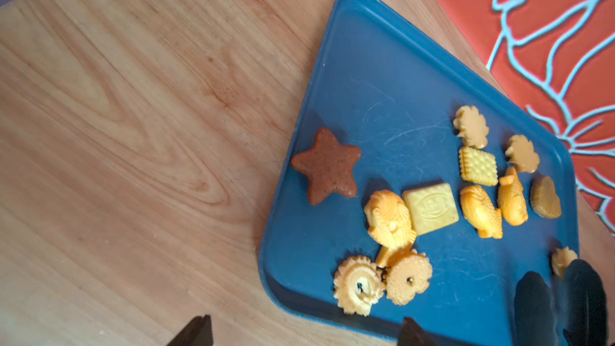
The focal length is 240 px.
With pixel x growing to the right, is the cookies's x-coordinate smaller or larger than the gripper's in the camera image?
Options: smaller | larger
larger

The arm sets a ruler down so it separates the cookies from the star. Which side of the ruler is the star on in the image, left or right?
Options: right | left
left

